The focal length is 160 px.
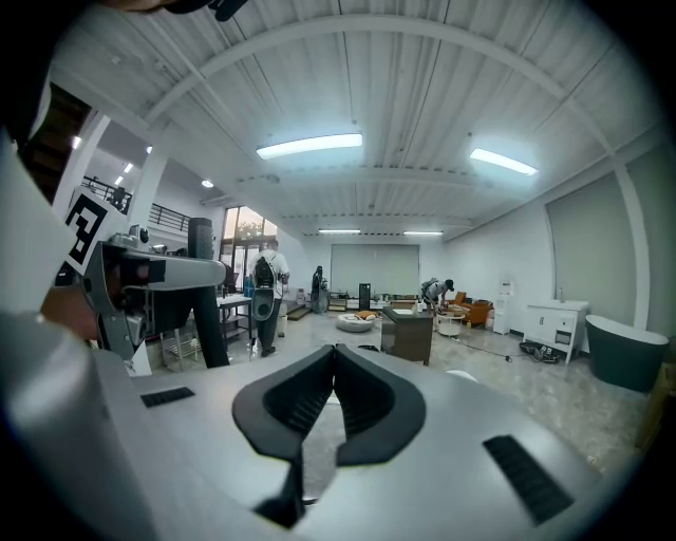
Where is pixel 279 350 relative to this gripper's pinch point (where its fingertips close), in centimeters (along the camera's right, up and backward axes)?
(-96.2, -132.6, -229.7)

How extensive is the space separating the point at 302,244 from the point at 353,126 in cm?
519.4

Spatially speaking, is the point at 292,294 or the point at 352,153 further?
the point at 292,294

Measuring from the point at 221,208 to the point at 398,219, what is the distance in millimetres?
9032

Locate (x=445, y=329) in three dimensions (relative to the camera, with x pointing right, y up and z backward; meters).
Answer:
(2.309, -1.323, -2.929)

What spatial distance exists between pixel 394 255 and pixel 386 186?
3666 millimetres

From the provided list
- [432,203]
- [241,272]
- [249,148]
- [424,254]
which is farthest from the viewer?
[241,272]

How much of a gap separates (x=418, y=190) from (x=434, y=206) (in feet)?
3.014

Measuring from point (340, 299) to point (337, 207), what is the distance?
3.494 metres

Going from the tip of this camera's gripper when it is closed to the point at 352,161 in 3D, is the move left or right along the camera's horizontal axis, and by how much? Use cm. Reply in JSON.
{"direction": "right", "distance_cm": 22.5}

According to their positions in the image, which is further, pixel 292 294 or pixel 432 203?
pixel 292 294

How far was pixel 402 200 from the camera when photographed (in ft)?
10.496

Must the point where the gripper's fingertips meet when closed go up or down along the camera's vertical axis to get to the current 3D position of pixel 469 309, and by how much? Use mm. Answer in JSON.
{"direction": "down", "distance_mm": 1035}

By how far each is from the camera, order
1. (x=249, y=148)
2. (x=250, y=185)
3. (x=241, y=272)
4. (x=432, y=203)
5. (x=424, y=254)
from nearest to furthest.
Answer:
(x=249, y=148), (x=250, y=185), (x=432, y=203), (x=424, y=254), (x=241, y=272)

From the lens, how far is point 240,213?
7.316 meters

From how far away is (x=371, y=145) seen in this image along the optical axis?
1.777 meters

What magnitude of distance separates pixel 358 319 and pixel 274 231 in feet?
18.169

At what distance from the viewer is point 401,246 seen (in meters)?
5.980

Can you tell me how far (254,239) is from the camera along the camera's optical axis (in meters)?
7.033

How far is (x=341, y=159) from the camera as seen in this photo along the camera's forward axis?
2082mm

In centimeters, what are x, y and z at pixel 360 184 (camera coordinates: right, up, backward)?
(42.4, 153.0, -272.7)

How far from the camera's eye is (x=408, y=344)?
1692 millimetres

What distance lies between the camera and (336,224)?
477.7cm

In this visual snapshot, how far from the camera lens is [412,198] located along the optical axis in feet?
10.078

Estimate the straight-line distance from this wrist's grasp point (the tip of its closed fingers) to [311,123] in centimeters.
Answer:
217.5

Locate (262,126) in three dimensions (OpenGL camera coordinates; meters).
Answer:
(-0.879, 1.655, -1.402)

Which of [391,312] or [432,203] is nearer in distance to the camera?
[391,312]
